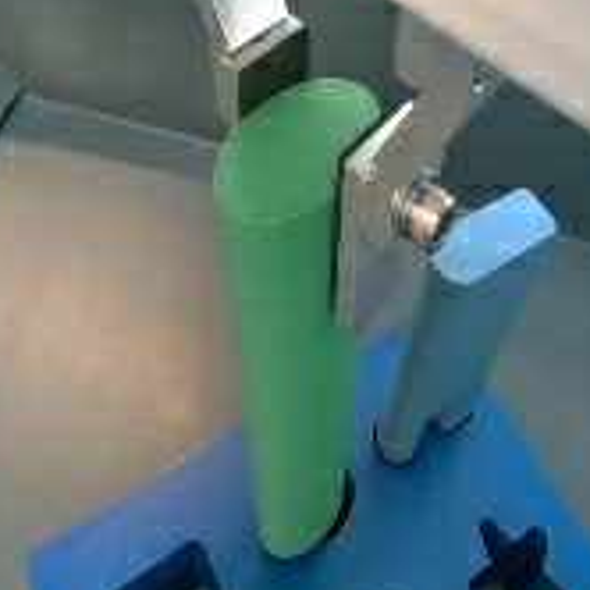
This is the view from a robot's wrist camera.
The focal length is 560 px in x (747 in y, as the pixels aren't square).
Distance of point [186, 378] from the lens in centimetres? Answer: ~34.0cm.
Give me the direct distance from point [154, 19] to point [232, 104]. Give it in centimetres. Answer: ~31.0cm.
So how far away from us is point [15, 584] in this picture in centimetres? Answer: ~27.2cm.
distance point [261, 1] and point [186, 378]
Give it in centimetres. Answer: ~23.3cm.
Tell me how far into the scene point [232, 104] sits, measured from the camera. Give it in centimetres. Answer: ~13.6cm.
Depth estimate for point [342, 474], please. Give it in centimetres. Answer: ~21.8cm.
